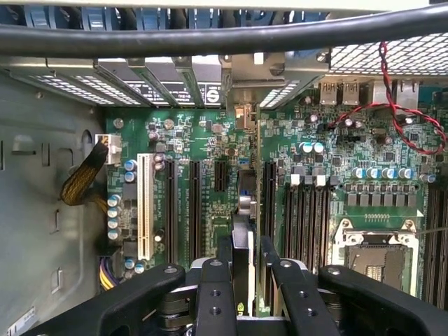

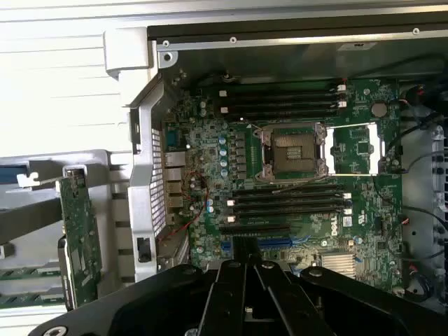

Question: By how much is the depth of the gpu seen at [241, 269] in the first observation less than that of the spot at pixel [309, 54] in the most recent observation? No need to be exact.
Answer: 13 cm

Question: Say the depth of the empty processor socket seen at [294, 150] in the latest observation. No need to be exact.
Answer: About 35 cm

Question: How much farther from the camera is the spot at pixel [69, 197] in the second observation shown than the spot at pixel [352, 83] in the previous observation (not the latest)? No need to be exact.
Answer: 9 cm

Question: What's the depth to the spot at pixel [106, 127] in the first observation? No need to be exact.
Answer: About 23 cm

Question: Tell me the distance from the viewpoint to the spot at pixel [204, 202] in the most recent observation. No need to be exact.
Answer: About 36 cm

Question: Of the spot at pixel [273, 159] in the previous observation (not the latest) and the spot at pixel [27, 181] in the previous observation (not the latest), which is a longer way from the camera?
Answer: The spot at pixel [273, 159] in the previous observation (not the latest)

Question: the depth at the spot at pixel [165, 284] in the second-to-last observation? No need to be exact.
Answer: About 9 cm

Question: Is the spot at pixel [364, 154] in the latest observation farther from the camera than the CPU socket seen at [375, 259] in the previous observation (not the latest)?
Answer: Yes

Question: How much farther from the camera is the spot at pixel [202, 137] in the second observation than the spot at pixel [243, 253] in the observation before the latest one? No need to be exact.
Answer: 23 cm

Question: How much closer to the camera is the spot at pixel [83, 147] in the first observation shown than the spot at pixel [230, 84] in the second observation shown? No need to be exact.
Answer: 14 cm

